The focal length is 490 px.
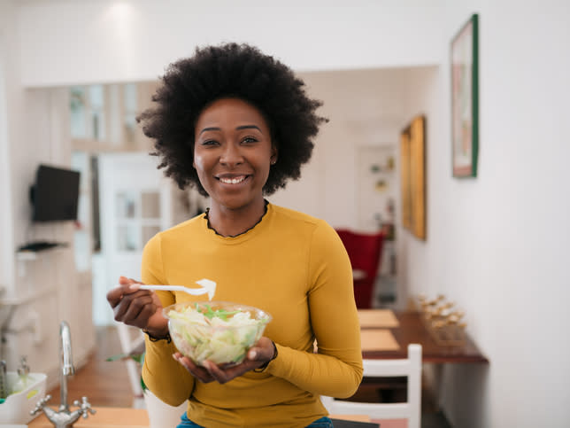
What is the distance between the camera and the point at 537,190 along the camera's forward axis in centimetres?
168

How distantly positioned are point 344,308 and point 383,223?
5427 millimetres

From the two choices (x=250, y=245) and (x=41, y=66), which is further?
(x=41, y=66)

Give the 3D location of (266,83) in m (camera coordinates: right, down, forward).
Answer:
(-0.04, -0.29, 1.07)

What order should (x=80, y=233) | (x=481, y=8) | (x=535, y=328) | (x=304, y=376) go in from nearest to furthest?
1. (x=304, y=376)
2. (x=535, y=328)
3. (x=481, y=8)
4. (x=80, y=233)

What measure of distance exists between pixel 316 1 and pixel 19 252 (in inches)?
103

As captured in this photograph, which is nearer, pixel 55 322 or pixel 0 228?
pixel 0 228

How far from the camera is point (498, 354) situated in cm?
207

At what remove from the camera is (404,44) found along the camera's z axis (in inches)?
117

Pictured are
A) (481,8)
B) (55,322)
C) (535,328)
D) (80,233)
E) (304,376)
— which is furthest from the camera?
(80,233)

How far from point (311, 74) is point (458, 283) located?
13.1 ft

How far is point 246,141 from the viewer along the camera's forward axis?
100 cm

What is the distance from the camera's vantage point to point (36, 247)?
11.3 ft

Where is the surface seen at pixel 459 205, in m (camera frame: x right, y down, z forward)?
(0.96, -0.05, 2.68)

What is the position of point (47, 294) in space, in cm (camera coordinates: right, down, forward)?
(-185, 63, 376)

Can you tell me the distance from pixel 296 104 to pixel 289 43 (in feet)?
6.72

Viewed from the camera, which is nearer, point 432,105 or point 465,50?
point 465,50

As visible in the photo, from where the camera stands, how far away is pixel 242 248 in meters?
1.02

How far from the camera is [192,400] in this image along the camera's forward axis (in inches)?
42.6

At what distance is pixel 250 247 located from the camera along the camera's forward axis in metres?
1.02

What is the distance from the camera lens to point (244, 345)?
31.5 inches

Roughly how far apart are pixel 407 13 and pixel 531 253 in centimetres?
182

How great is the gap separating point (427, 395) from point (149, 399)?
109 inches
